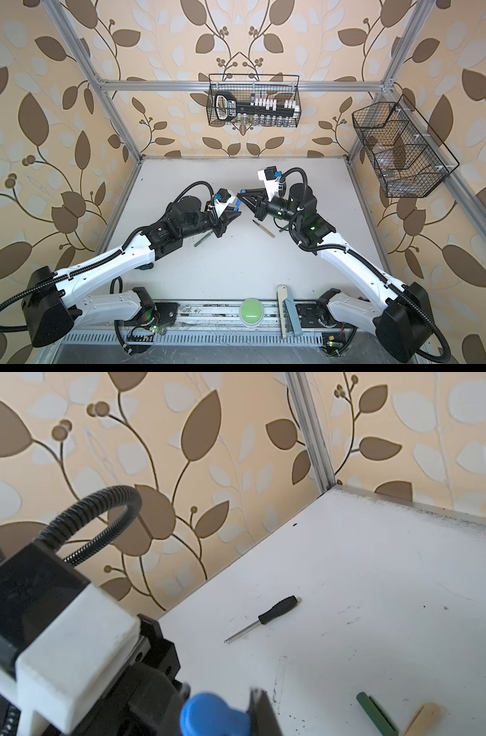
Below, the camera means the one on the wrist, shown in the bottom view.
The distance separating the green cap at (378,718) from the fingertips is 36.3cm.
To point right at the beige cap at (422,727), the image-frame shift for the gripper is down.
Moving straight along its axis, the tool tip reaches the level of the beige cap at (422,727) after 15.5cm.
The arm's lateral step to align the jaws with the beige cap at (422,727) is 22.4cm to the right.
